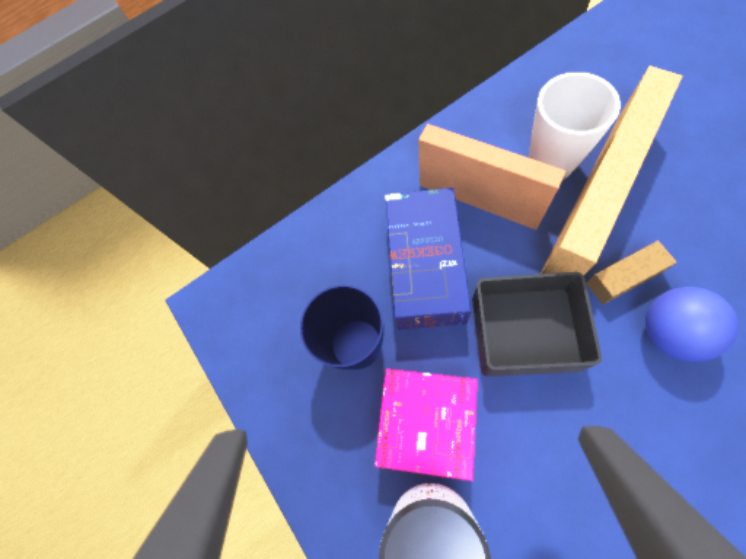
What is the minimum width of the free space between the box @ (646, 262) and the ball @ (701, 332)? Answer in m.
0.02 metres
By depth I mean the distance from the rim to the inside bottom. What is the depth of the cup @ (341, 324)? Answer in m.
0.08 metres
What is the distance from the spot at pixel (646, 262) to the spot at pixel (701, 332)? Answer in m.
0.08 metres
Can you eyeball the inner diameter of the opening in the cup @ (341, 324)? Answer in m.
0.07 metres
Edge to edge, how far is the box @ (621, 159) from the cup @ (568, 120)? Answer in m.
0.01 metres
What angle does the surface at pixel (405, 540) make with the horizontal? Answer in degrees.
0 deg
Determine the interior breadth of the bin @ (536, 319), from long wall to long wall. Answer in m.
0.08 metres
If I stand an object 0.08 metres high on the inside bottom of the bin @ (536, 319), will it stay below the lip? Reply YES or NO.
NO
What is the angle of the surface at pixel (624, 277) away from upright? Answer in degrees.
90 deg
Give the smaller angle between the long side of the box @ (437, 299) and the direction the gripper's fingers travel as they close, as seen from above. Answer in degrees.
87 deg
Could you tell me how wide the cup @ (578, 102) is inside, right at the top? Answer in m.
0.07 metres
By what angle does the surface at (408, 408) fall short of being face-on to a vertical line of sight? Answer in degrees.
0 deg
